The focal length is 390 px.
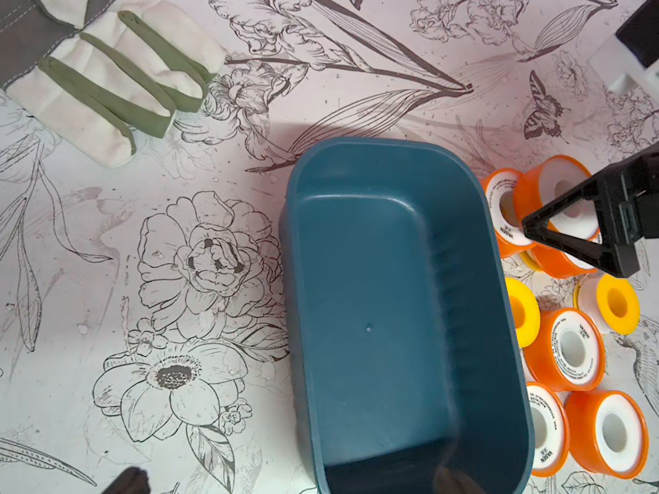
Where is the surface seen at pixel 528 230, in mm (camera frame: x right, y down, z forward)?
(155, -11, 328)

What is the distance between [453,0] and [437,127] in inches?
6.36

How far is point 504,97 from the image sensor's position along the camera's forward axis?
0.46m

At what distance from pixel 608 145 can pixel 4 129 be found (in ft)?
2.01

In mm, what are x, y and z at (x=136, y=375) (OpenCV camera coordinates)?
(-131, 82, 253)

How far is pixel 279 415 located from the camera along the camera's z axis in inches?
11.07

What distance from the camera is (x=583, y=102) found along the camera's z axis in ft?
1.69

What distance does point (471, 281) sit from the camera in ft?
1.09

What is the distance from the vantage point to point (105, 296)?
0.26 meters

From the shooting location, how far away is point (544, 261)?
382 mm

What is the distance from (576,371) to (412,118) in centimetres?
26.7

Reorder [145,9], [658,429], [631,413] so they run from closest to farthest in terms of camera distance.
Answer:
[145,9] → [631,413] → [658,429]

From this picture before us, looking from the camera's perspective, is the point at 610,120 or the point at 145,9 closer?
the point at 145,9

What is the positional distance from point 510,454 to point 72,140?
38.1cm

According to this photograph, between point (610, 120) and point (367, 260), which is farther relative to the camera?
point (610, 120)

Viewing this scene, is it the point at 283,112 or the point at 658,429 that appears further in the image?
the point at 658,429

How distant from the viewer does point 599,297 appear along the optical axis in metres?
0.41

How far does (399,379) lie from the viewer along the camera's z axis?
324 millimetres

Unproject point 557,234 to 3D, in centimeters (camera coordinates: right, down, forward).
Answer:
(16.5, -0.7, 30.6)

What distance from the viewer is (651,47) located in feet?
0.84

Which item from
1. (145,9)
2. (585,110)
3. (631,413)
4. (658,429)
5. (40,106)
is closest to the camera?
(40,106)

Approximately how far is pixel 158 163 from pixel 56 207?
0.08m

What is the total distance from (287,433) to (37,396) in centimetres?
16.4
